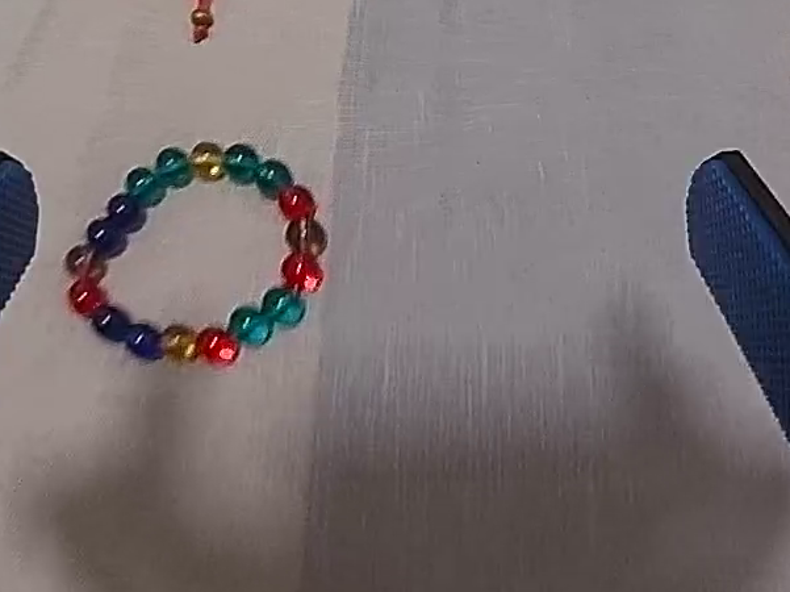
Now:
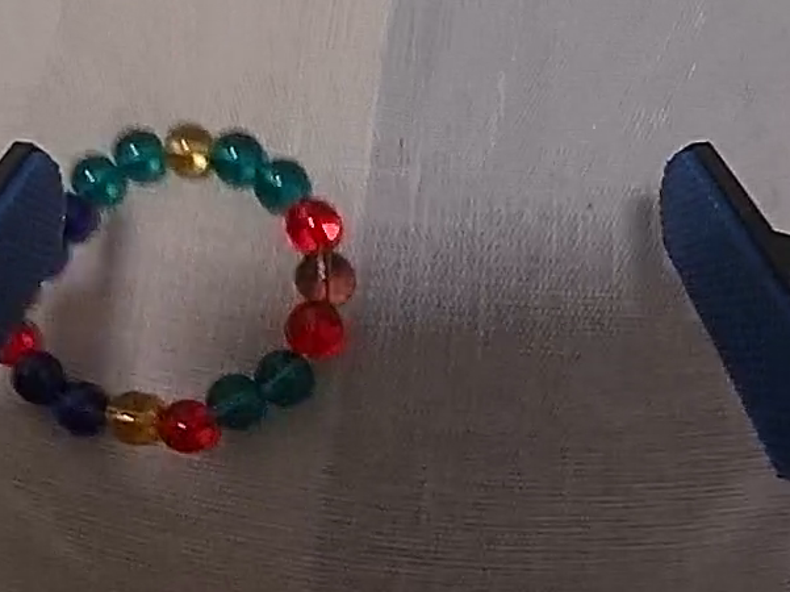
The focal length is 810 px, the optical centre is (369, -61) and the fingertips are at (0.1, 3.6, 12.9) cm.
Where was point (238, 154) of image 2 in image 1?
[241, 160]
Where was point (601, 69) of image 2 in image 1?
[493, 82]
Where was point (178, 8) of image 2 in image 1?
[193, 64]
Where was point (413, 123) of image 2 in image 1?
[362, 129]
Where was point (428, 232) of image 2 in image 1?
[377, 201]
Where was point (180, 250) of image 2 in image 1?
[204, 228]
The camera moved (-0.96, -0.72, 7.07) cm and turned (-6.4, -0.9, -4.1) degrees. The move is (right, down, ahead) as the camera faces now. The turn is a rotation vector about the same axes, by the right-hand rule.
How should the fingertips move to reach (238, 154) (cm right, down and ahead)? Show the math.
Match in image 1: (241, 160)
Lens distortion: small
Without the rotation = (241, 160) rotated by (6.4, 0.9, 4.1) degrees = (245, 56)
Shift in y = 56 - 154 = -98 px
Pixels from centre = 56 - (-61) = 117 px
Depth = (focal length * move down - pixels from centre * move ahead) / shift = (810 * (-0.72) - 117 * 7.07) / (-98) = (-583.2 - 827.19) / (-98) = -1410.39 / (-98) = 14.4 cm
Right of the camera ~ -2.4 cm
Down from the camera ~ 4.0 cm
Offset = (right, down, depth) - fingertips = (-2.4, 4.0, 14.4) - (0.1, 3.6, 12.9) = (-2.5, 0.4, 1.5) cm
If I closed now, would that point be between the fingertips? maybe
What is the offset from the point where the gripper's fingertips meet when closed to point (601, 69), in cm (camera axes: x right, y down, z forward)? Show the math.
Match in image 1: (493, 82)
Lens distortion: small
Without the rotation = (493, 82) rotated by (6.4, 0.9, 4.1) degrees = (497, -1)
Shift in x = 497 - 601 = -104 px
Pixels from centre = 497 - 369 = 128 px
Depth = (focal length * move right - pixels from centre * move ahead) / shift = (810 * (-0.96) - 128 * 7.07) / (-104) = (-777.6 - 904.96) / (-104) = -1682.56 / (-104) = 16.2 cm
Right of the camera ~ 4.8 cm
Down from the camera ~ 2.7 cm
Offset = (right, down, depth) - fingertips = (4.8, 2.7, 16.2) - (0.1, 3.6, 12.9) = (4.7, -0.9, 3.3) cm
If I closed now, would that point be between the fingertips? no
